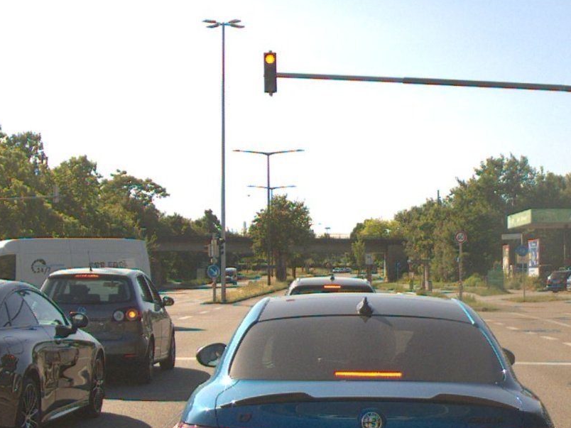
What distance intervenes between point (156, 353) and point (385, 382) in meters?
12.1

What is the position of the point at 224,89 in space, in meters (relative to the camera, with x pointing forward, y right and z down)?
(62.13, -3.24, -6.36)

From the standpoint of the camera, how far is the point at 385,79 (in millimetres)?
24788

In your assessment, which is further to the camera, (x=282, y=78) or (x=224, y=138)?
(x=224, y=138)

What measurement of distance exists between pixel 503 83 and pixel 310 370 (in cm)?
2054

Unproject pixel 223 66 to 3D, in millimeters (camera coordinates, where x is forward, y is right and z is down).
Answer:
(62262, -3285, -7503)

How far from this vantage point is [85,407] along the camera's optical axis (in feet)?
39.8

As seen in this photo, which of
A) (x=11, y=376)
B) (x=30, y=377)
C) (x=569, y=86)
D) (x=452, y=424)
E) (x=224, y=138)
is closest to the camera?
(x=452, y=424)

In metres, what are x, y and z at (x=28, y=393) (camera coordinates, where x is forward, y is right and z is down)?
(9.37, -2.07, 1.39)

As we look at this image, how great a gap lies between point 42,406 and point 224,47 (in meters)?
53.4

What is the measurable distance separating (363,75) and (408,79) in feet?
3.22

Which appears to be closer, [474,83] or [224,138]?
[474,83]

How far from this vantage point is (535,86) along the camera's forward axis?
24647mm

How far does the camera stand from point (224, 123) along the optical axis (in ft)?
203

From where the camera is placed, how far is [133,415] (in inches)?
493

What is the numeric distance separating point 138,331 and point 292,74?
1025 centimetres

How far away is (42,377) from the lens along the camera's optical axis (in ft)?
32.6

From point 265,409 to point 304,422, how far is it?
0.17m

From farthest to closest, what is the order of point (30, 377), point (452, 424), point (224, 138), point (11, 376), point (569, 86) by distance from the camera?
1. point (224, 138)
2. point (569, 86)
3. point (30, 377)
4. point (11, 376)
5. point (452, 424)

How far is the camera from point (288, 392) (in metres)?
4.88

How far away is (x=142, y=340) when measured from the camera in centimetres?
1596

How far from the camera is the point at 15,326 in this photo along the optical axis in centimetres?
978

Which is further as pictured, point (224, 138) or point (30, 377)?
point (224, 138)
